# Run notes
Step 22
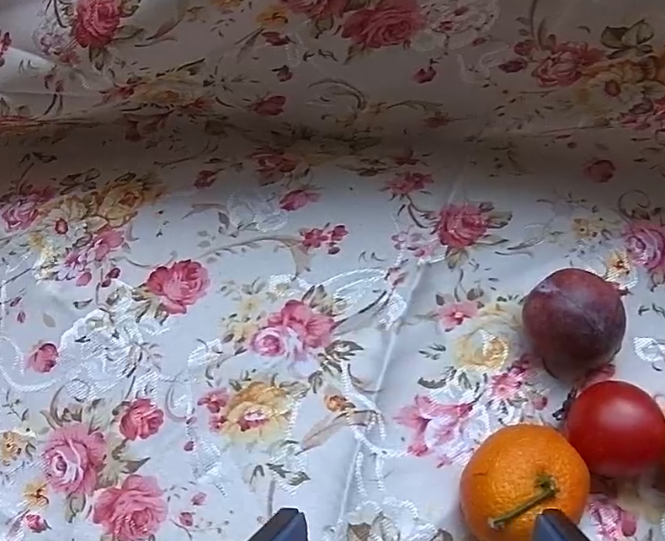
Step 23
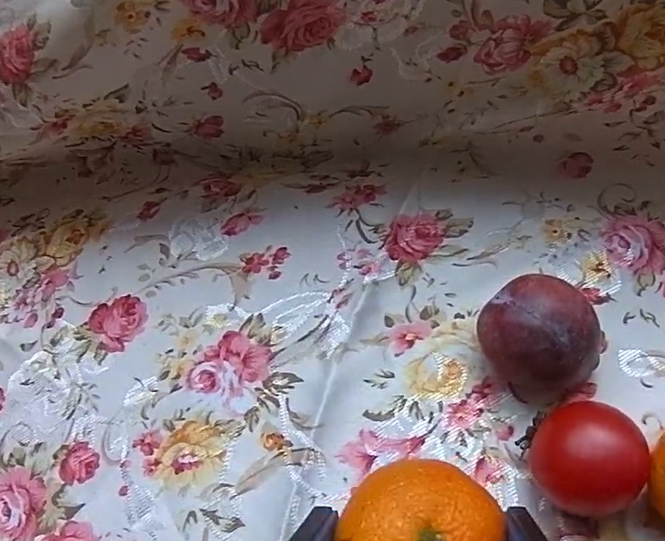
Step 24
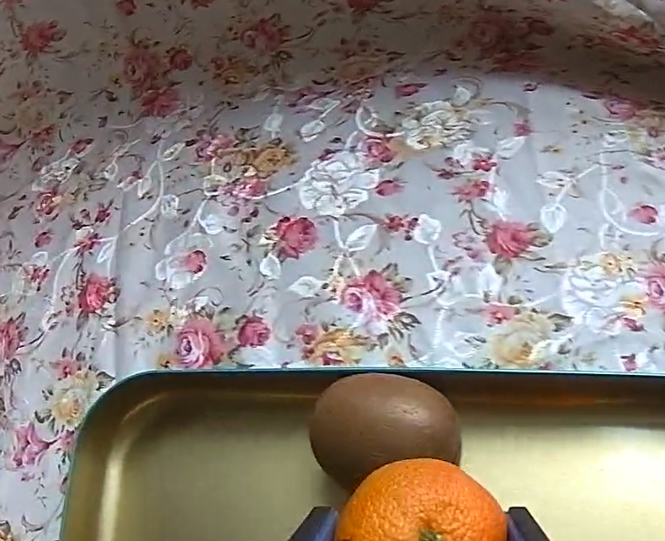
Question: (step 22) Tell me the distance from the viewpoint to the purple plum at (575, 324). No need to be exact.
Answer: Close to 21cm.

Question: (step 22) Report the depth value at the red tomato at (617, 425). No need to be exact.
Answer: Depth: 19cm.

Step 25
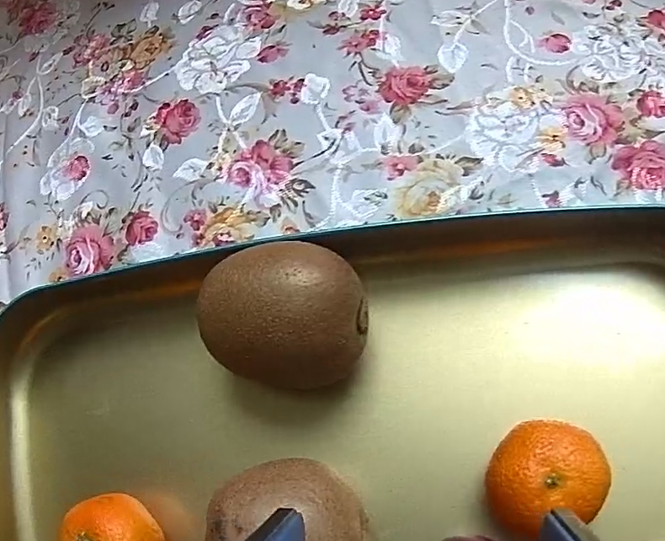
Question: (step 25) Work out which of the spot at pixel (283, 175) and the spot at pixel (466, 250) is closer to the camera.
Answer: the spot at pixel (466, 250)

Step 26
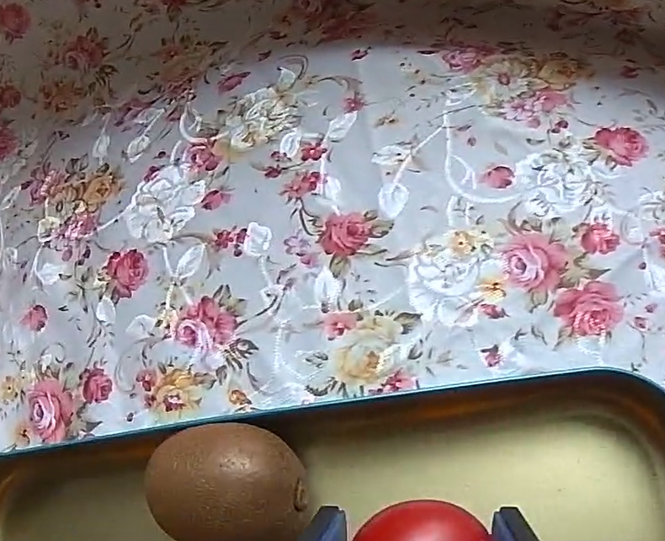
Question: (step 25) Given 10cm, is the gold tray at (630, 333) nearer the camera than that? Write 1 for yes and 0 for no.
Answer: 0

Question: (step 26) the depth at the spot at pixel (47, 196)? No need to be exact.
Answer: That's 34cm.

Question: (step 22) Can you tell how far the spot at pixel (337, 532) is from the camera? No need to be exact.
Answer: I'd say 20cm.

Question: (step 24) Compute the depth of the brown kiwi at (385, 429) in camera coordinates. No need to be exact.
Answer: That's 22cm.

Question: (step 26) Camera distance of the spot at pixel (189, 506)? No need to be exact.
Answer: Maybe 20cm.

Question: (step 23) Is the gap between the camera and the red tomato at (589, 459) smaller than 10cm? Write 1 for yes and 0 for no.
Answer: 0

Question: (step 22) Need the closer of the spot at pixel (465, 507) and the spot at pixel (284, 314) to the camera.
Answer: The spot at pixel (465, 507) is nearer the lens.

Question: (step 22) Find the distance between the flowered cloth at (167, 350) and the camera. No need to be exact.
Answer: It's about 24cm away.

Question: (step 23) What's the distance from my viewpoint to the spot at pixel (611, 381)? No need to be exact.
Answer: Around 20cm.

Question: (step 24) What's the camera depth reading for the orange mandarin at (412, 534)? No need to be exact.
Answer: About 12cm from the camera.

